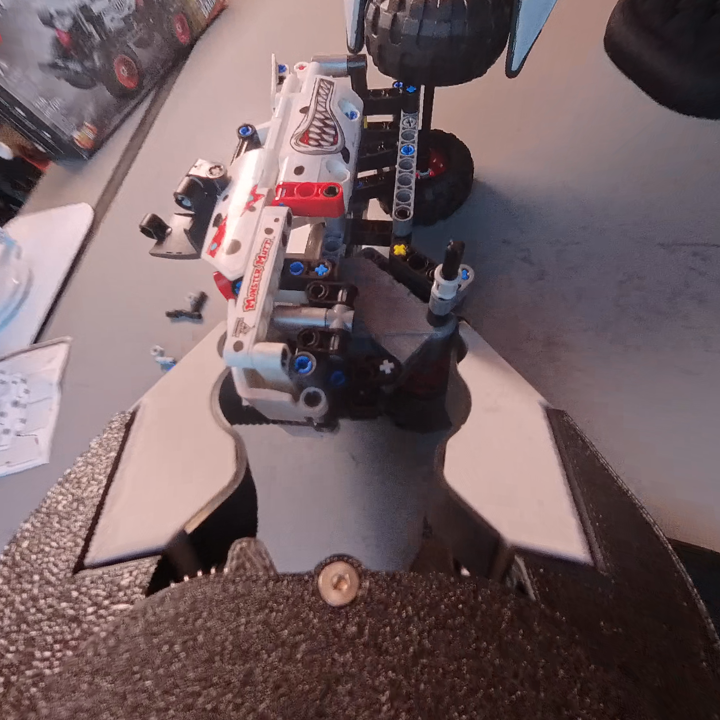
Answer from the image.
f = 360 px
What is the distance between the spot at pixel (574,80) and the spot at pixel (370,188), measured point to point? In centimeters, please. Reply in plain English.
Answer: It comes to 17.0 cm.
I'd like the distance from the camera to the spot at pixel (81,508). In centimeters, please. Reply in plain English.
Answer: It's 6.4 cm away.
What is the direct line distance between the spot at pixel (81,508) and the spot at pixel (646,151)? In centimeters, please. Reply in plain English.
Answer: Approximately 26.8 cm.
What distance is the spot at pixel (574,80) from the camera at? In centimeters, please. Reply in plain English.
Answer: It's roughly 21.9 cm from the lens.
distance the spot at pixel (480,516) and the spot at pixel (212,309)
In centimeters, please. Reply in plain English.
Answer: Roughly 23.4 cm.
